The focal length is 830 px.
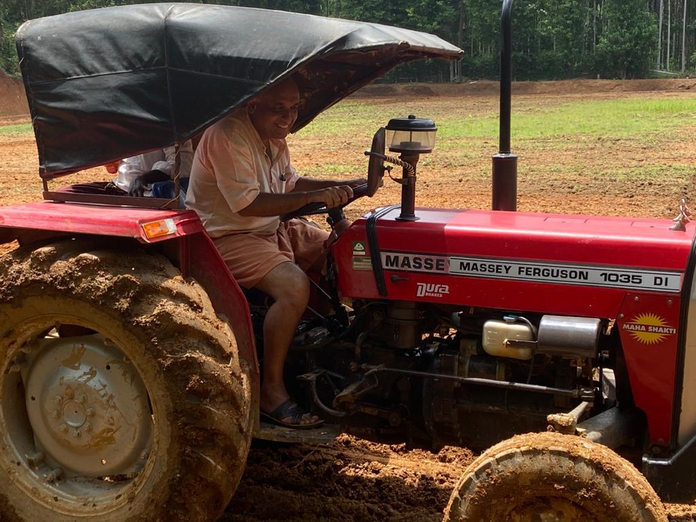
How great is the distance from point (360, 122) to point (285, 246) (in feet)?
65.0

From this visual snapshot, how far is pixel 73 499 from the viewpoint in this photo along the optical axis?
3.55 metres

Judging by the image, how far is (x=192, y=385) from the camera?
3170 mm

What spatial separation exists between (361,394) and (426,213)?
2.92ft

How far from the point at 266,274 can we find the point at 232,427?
80 cm

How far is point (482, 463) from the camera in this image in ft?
9.72

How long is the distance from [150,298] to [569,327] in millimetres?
1643

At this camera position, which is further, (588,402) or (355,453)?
(355,453)

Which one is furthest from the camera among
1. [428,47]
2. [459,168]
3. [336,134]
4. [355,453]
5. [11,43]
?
[11,43]

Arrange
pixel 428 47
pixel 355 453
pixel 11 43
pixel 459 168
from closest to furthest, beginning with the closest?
pixel 428 47 → pixel 355 453 → pixel 459 168 → pixel 11 43

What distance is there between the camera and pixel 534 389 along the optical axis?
3389 millimetres

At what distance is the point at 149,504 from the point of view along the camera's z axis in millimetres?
3312

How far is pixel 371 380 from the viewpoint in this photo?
12.5 ft

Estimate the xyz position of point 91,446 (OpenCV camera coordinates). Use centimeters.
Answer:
(-109, 79, 353)

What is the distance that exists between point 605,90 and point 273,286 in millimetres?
32384

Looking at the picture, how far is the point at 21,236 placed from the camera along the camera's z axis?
3602mm

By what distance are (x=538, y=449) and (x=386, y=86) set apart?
34.6m

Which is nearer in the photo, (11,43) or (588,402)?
(588,402)

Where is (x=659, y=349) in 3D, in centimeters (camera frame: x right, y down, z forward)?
(121, 34, 321)

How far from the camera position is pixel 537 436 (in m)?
2.96

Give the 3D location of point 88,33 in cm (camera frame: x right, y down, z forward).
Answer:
(-107, -94, 341)

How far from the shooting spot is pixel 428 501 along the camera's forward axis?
404cm

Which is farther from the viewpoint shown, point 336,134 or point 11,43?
point 11,43
